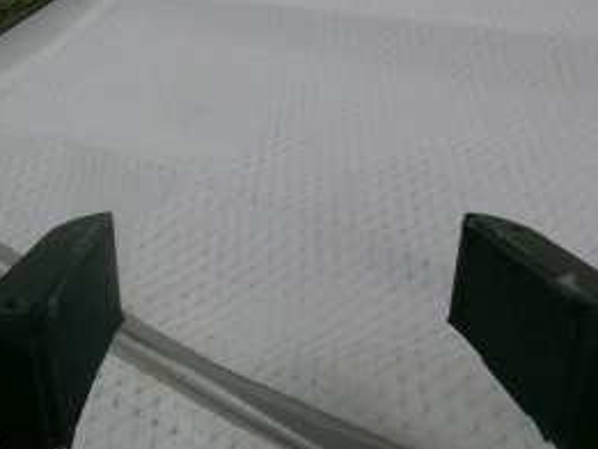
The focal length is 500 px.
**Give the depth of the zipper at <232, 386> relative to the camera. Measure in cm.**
15.9 centimeters.

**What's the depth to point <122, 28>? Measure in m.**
0.341 meters.

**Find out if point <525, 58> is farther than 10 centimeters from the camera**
Yep.

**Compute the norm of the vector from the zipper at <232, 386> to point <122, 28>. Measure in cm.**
28.2 centimeters.

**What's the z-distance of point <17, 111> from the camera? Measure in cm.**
29.0 centimeters.

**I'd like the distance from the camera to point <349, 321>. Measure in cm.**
17.1 centimeters.

